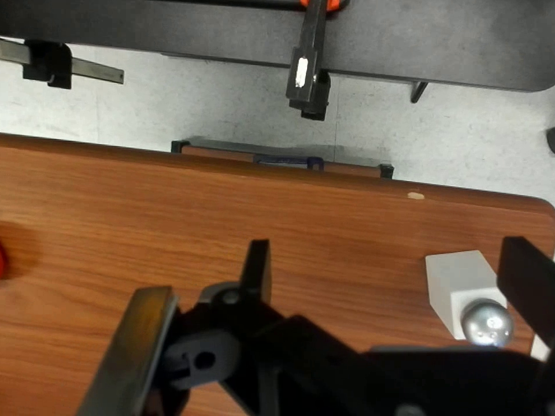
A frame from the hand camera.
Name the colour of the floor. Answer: Light grey
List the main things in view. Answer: Wooden table, black table, clamps, white block, shiny silver ball, robot gripper, floor
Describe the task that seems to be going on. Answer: A gripper is held over a wooden table near a white block and a shiny silver ball, perhaps to pick something up.
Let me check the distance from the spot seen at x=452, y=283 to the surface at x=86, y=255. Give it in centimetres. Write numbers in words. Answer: twenty-seven centimetres
